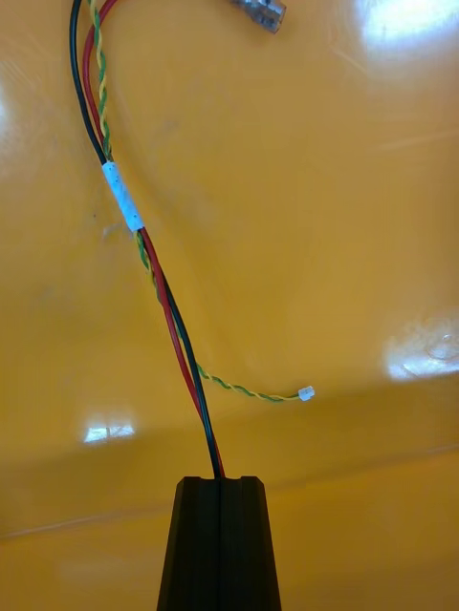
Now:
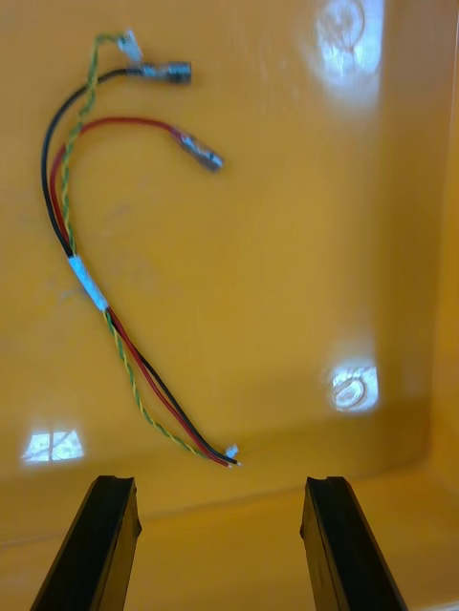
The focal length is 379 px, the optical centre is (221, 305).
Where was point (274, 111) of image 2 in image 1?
out of view
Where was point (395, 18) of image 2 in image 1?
out of view
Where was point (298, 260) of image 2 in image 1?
[385, 169]
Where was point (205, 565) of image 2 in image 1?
[288, 548]
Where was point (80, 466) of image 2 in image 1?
[139, 435]
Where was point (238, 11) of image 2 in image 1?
out of view
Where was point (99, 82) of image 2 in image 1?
out of view
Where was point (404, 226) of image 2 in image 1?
out of view
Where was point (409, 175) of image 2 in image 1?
out of view
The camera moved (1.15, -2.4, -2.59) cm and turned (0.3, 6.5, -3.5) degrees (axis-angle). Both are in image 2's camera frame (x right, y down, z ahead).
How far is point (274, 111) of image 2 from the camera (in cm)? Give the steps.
Same point in image 1: out of view, so can't triangulate
Depth by eye ≈ 14.2 cm
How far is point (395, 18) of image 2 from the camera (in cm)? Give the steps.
Same point in image 1: out of view, so can't triangulate
Depth by eye ≈ 13.8 cm
